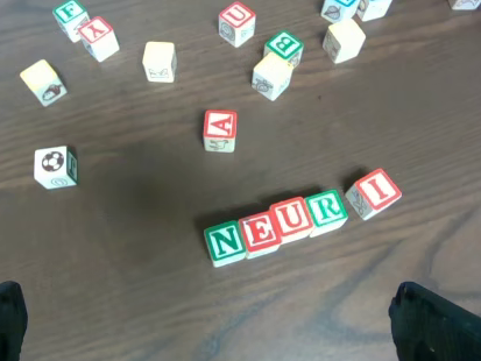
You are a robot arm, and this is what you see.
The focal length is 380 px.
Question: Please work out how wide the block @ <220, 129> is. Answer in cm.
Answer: 3.2 centimetres

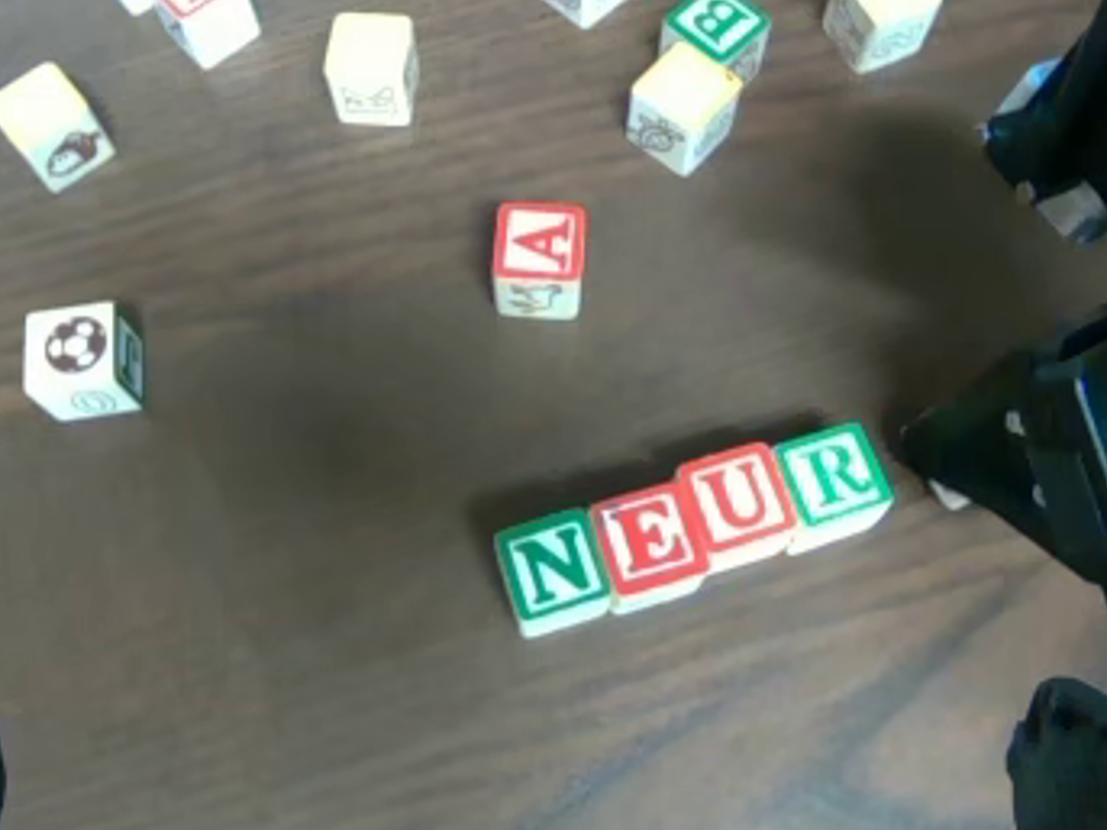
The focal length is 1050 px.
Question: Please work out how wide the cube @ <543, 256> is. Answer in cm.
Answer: 3.1 centimetres

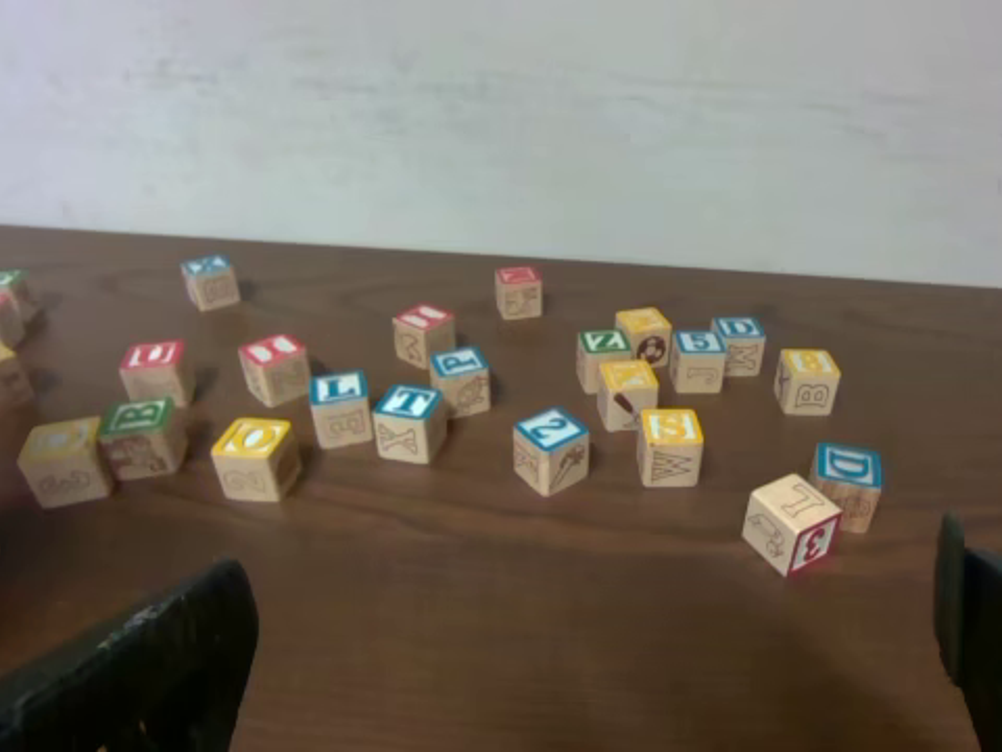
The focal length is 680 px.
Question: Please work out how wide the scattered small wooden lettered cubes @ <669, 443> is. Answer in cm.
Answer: 3.2 centimetres

